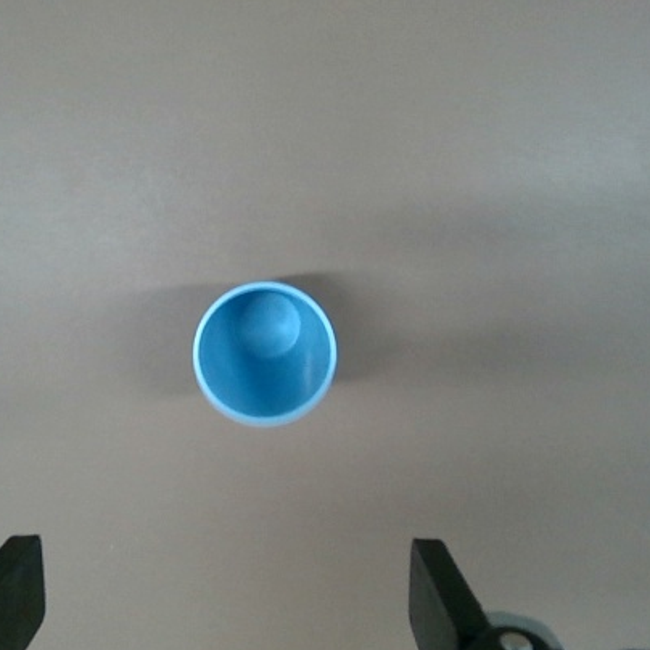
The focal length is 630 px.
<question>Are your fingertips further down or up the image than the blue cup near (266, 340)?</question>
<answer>down</answer>
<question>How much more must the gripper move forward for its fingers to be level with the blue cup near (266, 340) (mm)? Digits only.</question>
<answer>279</answer>
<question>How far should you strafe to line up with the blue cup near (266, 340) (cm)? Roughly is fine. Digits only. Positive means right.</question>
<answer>+1</answer>
